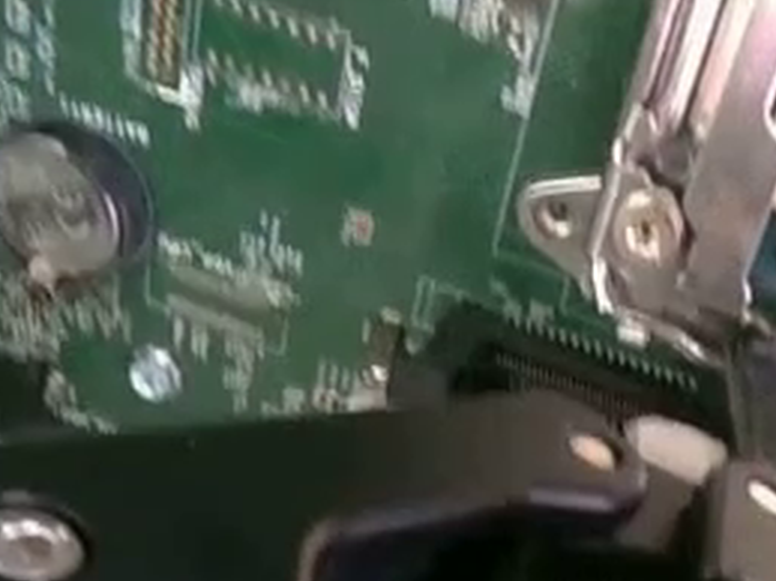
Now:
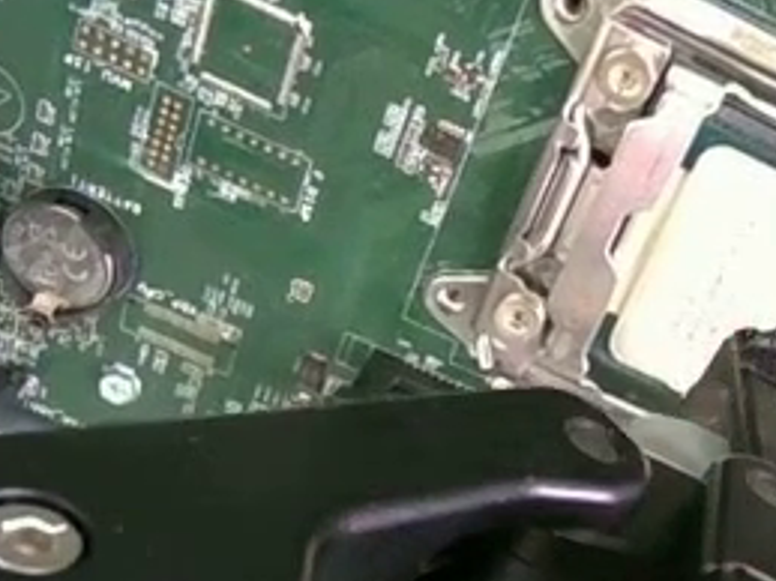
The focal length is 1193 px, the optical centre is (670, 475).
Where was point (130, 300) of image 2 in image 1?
[152, 262]
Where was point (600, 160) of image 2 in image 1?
out of view
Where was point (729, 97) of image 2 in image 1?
out of view
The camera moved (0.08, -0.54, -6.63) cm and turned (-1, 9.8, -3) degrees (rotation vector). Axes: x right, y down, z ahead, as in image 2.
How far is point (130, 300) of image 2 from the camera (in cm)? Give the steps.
Same point in image 1: (152, 262)
Lens distortion: small
Without the rotation = (152, 262) rotated by (1, -9.8, 3) degrees = (-101, 184)
Shift in x = -101 - 130 = -231 px
Pixels from centre = -101 - 670 = -771 px
Depth = (focal length * move right - pixels from centre * move ahead) / shift = (1193 * 0.08 - (-771) * (-6.63)) / (-231) = (95.44 - 5111.73) / (-231) = -5016.29 / (-231) = 21.7 cm
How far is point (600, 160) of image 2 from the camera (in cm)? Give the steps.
Same point in image 1: out of view, so can't triangulate
Depth by eye ~ 19.4 cm
